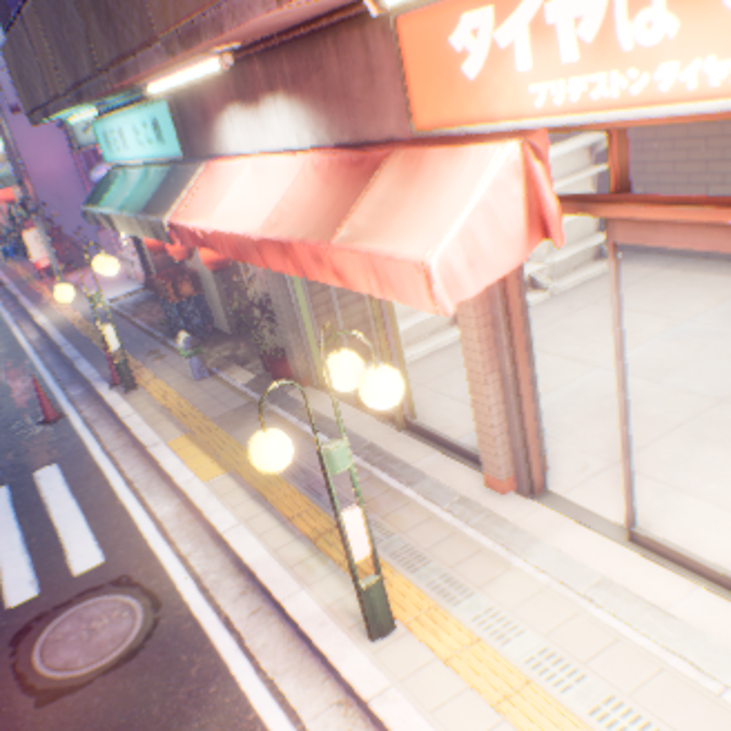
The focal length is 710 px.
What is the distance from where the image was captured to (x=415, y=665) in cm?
495

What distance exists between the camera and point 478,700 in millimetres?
4582

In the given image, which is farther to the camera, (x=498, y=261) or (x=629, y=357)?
(x=629, y=357)

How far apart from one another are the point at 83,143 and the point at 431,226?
1366cm

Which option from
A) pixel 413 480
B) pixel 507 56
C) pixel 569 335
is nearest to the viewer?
pixel 507 56

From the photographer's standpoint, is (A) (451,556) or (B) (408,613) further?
(A) (451,556)

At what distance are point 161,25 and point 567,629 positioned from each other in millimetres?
5249

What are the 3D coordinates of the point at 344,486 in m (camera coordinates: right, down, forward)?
(-0.25, 1.28, 7.33)

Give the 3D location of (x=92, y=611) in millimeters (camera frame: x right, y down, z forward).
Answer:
(-2662, 2397, 6548)

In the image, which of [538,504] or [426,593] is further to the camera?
[538,504]

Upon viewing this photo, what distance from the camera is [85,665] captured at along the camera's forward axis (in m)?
5.87

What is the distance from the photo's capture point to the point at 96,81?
7.47m

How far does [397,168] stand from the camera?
5.15 metres

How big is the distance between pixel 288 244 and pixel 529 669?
357 centimetres

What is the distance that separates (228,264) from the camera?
10303 millimetres

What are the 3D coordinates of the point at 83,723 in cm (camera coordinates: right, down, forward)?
(-224, 283, 526)

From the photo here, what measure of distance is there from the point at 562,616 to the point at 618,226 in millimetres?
2700

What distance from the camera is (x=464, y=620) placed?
5.27 metres

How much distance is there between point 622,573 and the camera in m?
5.43

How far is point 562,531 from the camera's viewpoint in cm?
601

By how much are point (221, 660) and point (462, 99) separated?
453 centimetres

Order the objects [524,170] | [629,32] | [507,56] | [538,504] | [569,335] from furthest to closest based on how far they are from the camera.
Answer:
[569,335] → [538,504] → [524,170] → [507,56] → [629,32]

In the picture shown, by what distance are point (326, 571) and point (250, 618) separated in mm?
780
